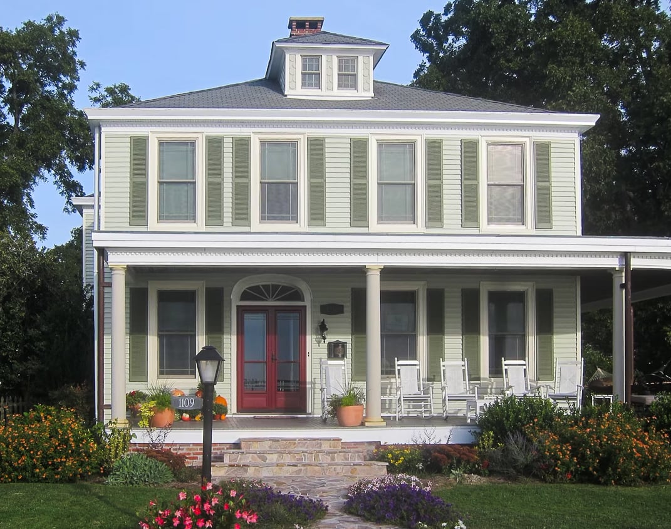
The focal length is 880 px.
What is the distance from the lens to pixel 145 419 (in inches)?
560

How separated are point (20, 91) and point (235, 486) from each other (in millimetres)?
23404

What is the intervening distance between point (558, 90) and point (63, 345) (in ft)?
50.5

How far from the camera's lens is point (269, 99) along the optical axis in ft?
57.0

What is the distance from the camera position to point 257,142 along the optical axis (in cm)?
1634

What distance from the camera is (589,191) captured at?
2494cm

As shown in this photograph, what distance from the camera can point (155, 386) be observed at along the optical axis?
16094 mm

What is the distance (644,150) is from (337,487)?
56.3 ft

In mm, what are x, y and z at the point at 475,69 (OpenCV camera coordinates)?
(4650, -6475, 29422)

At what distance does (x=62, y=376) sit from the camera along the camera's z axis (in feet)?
61.1

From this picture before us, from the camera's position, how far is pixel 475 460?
12602 millimetres

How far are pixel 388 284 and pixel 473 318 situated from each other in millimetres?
1738

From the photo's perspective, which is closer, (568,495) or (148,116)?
(568,495)

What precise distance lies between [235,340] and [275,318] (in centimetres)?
86

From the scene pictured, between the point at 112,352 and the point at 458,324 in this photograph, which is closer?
the point at 112,352

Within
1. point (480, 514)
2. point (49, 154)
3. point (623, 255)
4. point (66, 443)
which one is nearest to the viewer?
point (480, 514)

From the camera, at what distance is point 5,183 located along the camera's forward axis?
26922 mm

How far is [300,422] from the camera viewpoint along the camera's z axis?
49.9ft

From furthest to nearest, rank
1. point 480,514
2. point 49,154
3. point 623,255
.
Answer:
point 49,154 > point 623,255 > point 480,514

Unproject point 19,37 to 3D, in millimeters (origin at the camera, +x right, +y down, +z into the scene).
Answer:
(-10287, -7399, 28797)

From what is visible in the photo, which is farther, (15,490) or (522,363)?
(522,363)

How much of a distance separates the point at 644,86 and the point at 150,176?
16.0 metres

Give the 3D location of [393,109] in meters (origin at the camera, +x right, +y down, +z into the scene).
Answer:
(1.08, -2.91, 16.59)
